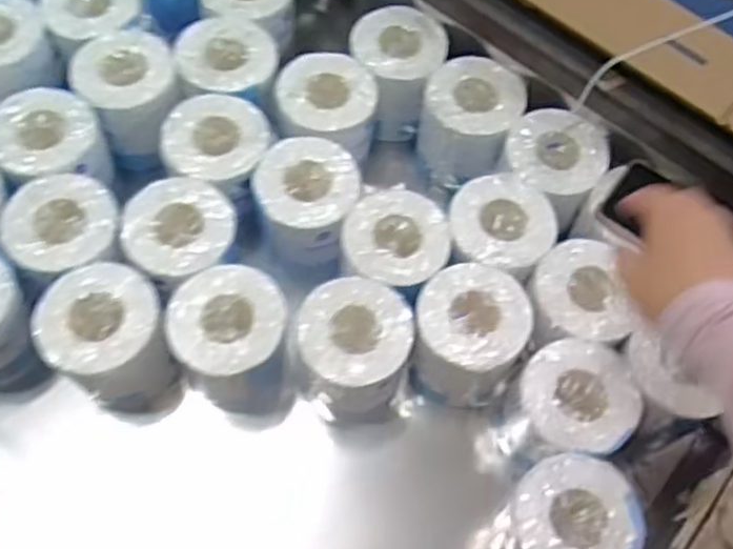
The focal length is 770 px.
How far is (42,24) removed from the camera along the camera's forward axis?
782 mm

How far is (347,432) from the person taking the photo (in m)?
0.72

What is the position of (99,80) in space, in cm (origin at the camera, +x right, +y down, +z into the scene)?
(-26.1, -19.0, 74.8)

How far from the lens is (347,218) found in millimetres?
697

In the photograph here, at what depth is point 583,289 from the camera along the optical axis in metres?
0.67

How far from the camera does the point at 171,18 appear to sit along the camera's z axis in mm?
815

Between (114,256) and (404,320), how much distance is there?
26.1 centimetres

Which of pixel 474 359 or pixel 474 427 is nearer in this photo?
pixel 474 359

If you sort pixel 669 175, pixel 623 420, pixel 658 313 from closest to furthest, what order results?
pixel 658 313 → pixel 623 420 → pixel 669 175

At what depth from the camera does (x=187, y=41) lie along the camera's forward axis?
77.1 cm

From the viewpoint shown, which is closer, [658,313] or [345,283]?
[658,313]

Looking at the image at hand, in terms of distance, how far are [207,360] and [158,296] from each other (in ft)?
0.25

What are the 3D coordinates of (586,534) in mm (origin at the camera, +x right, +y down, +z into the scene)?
(166, 196, 579)

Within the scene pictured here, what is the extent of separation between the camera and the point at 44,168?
2.324 feet

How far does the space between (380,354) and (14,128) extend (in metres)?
0.41

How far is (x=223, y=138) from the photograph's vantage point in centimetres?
73.9

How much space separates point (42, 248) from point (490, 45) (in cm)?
48.0

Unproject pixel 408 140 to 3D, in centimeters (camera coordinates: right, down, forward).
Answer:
(4.7, -15.0, 85.1)

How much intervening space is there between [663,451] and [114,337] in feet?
1.65

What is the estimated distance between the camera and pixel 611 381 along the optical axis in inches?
25.18

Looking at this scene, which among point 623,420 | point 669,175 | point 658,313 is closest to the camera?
point 658,313

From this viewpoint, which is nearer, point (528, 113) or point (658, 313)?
point (658, 313)

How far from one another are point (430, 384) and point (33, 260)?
1.190ft
